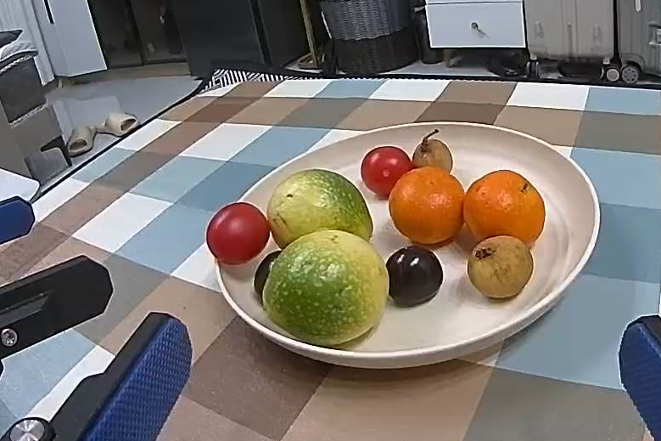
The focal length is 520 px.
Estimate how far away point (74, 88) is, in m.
2.86
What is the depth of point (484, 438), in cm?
17.4
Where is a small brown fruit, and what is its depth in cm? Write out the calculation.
Position in the image: (501, 263)
Endpoints: (467, 267), (533, 267)
Size in the image = 533 - 467 = 66 px
Physical size ≈ 2.9 cm
Depth = focal length × physical size / size in the image = 520 × 2.9 / 66 = 22.8 cm
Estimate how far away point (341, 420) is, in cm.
19.0
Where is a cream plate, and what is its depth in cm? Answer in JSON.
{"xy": [416, 328], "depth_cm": 22.3}
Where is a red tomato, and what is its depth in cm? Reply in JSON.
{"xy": [237, 233], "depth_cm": 24.0}
